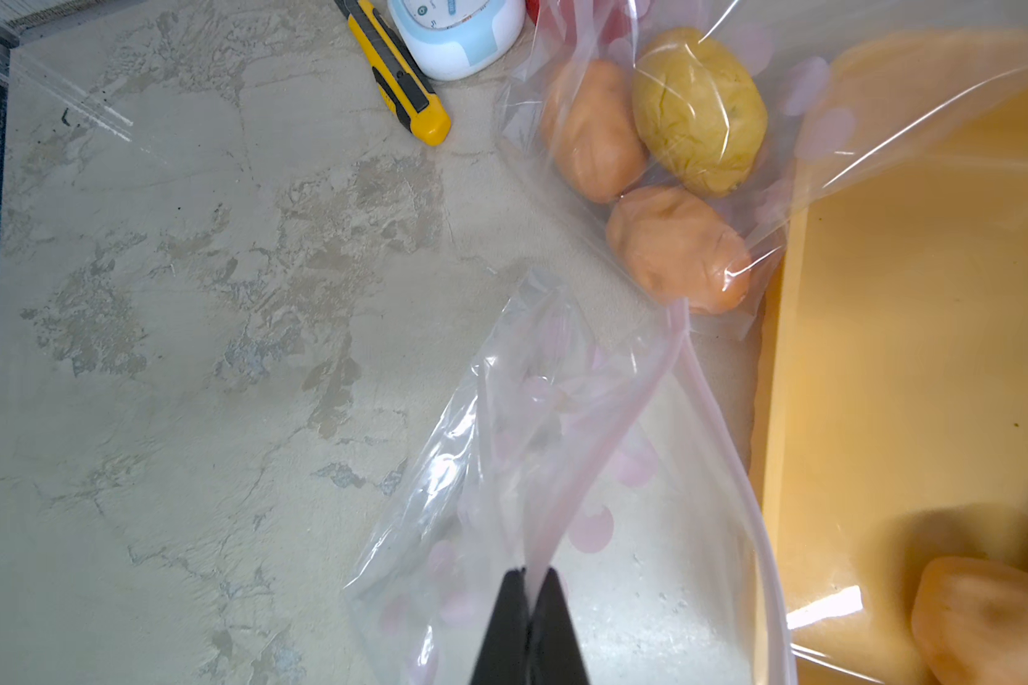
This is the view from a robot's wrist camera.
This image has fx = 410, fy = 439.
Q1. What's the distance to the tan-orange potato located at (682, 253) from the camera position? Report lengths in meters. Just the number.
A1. 0.231

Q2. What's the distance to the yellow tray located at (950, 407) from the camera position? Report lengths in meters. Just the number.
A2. 0.251

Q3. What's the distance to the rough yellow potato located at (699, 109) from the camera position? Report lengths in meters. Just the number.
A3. 0.212

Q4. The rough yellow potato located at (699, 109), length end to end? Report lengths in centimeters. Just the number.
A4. 8.3

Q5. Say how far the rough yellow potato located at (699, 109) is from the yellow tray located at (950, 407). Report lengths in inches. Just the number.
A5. 9.0

